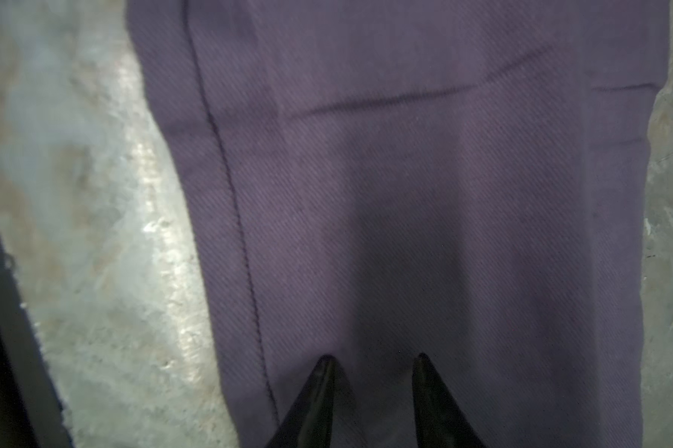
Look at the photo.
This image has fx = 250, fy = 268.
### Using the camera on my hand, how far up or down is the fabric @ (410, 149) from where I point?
0.070 m up

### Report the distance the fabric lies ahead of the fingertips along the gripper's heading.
Around 0.030 m

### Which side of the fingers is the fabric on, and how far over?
0.015 m to the right

